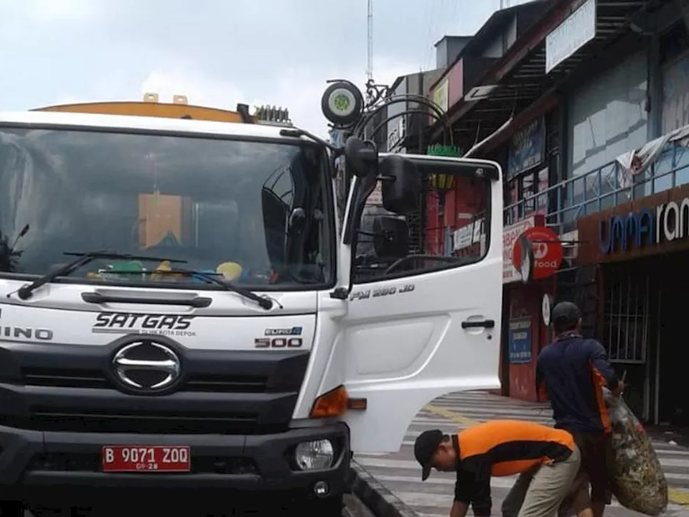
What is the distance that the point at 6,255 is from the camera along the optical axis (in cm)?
584

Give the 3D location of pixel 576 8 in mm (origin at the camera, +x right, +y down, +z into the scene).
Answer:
(3884, -4173, 17000)

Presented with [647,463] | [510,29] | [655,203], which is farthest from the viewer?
[510,29]

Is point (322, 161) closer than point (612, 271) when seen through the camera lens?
Yes

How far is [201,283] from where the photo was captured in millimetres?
5806

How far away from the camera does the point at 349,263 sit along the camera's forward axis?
6340mm

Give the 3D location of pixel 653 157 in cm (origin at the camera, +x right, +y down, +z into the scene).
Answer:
(436, -142, 1435)

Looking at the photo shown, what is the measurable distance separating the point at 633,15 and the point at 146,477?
44.7 ft

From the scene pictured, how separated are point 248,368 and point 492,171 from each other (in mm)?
2374

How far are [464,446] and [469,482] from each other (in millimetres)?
192

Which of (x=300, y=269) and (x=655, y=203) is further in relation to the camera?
(x=655, y=203)

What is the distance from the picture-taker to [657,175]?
14285 millimetres

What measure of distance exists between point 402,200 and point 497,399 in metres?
16.6

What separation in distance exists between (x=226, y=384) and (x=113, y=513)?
1.46m

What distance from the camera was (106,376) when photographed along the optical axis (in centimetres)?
550

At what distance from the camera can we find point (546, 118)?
2310 cm

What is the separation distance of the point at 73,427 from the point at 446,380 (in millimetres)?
2599

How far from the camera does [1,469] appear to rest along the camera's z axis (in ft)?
17.8

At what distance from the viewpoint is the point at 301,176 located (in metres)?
6.30

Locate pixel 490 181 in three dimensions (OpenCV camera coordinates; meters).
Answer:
(1.01, -0.53, 7.02)

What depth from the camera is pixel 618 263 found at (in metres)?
16.1

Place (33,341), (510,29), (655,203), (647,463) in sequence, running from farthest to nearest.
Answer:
1. (510,29)
2. (655,203)
3. (647,463)
4. (33,341)
